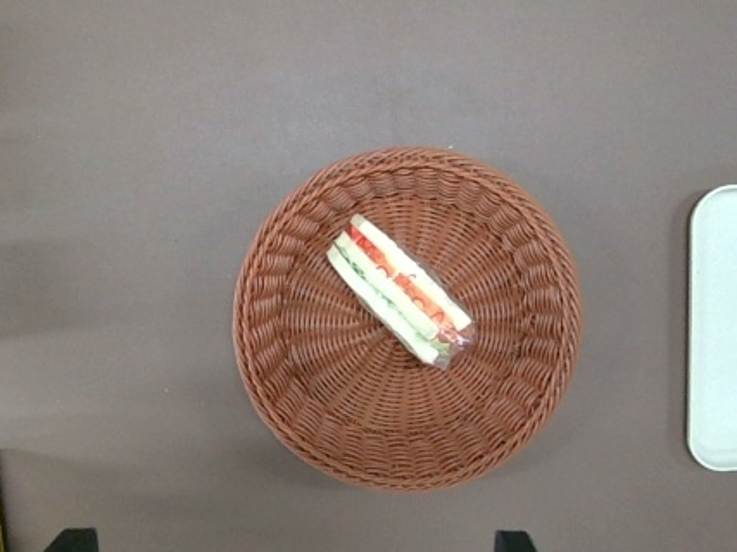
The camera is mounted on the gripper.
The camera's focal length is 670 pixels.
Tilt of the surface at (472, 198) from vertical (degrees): 28
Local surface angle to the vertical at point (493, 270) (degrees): 88
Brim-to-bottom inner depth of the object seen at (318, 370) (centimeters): 4.7
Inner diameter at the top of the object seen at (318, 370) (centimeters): 27.5
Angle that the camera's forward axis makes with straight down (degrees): 5
